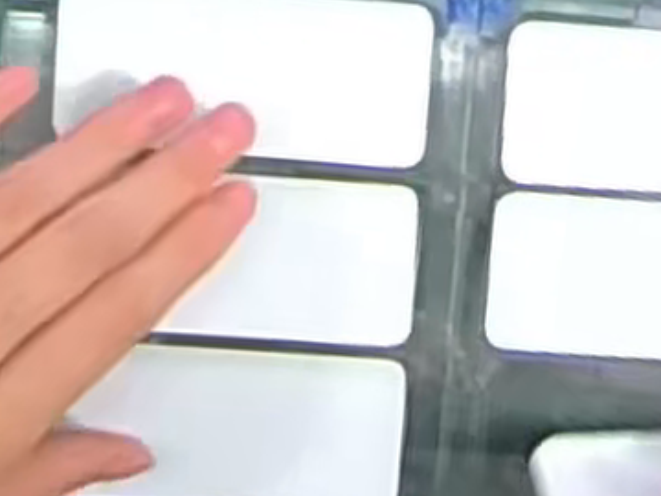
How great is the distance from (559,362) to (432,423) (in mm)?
33

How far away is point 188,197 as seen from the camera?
0.288 meters

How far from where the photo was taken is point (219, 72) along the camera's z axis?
0.325 meters

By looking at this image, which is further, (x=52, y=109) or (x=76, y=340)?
(x=52, y=109)

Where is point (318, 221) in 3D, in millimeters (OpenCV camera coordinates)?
(-3, -6, 309)

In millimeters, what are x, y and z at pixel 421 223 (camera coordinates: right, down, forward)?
(20, -6, 313)

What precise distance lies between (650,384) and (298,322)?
86mm

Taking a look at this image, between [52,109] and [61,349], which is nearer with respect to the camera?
[61,349]

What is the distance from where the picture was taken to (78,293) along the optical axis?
0.271m

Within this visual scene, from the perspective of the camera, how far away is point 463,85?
31.3 centimetres

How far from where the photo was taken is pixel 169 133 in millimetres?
291

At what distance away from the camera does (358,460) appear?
316 millimetres

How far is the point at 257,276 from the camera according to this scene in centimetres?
30.7

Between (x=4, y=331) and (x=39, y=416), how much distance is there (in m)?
0.018

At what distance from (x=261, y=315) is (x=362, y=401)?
3.1 centimetres

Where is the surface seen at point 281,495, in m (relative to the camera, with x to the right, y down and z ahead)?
(-0.011, 0.056, 0.317)

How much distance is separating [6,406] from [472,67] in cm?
12.8

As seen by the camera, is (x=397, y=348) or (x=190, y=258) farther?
(x=397, y=348)

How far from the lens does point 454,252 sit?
1.035ft

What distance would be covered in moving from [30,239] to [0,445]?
4.0cm

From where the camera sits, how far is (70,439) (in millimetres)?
282
